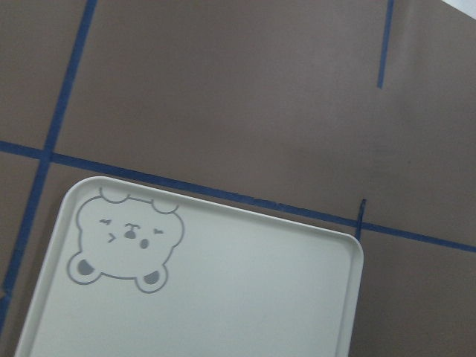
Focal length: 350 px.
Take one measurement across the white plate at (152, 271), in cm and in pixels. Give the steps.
Physical size ~ 38.6 cm
Edge pixels: (42, 267), (361, 267)
Size in pixels = 361 - 42 = 319 px
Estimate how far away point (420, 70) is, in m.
0.555
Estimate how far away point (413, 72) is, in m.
0.549
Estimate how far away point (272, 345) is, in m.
0.424
